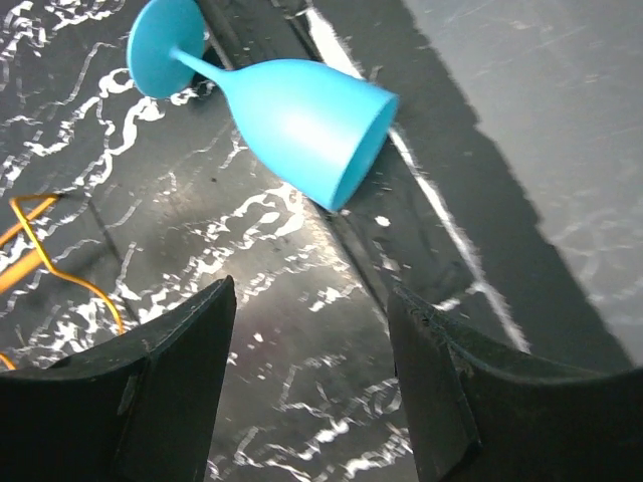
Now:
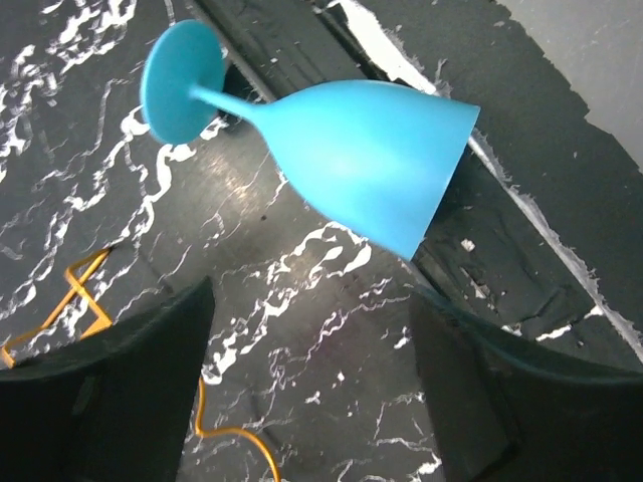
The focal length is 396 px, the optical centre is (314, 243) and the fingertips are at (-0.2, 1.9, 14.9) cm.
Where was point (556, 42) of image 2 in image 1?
[460, 67]
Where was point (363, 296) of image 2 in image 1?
[290, 260]
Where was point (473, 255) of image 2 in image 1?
[387, 231]
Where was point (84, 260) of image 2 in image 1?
[33, 196]
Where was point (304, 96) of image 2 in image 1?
[264, 67]
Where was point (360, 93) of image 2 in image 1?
[308, 67]
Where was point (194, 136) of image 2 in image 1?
[167, 94]
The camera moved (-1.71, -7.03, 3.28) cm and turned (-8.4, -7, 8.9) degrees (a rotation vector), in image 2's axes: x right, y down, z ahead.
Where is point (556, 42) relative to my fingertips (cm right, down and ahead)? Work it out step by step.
In image 1: (460, 67)
Lens distortion: small
Corrected for the turn = (460, 67) rotated by (8.4, 7, -8.9) degrees = (495, -48)
Disparity in y = -48 - 42 = -90 px
Pixels from centre = -48 - 243 = -291 px
Depth = (focal length * move down - pixels from centre * move ahead) / disparity = (396 * (-7.03) - (-291) * 3.28) / (-90) = (-2783.88 - (-954.48)) / (-90) = -1829.4 / (-90) = 20.3 cm
Right of the camera ~ 12.6 cm
Down from the camera ~ -10.5 cm
Offset = (right, down, depth) - fingertips = (12.6, -10.5, 20.3) - (-0.2, 1.9, 14.9) = (12.8, -12.4, 5.4) cm
Would the fingertips close on that exact spot? no
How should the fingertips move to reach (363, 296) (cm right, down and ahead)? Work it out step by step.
In image 1: (290, 260)
Lens distortion: small
Corrected for the turn = (290, 260) rotated by (8.4, 7, -8.9) degrees = (337, 202)
Disparity in y = 202 - 296 = -94 px
Pixels from centre = 202 - 243 = -41 px
Depth = (focal length * move down - pixels from centre * move ahead) / disparity = (396 * (-7.03) - (-41) * 3.28) / (-94) = (-2783.88 - (-134.48)) / (-94) = -2649.4 / (-94) = 28.2 cm
Right of the camera = (x - centre x) * depth / focal length = (363 - 314) * 28.2 / 396 = 3.5 cm
Down from the camera = (y - centre y) * depth / focal length = (296 - 243) * 28.2 / 396 = 3.8 cm
Offset = (right, down, depth) - fingertips = (3.5, 3.8, 28.2) - (-0.2, 1.9, 14.9) = (3.7, 1.9, 13.3) cm
Would the fingertips close on that exact spot? no
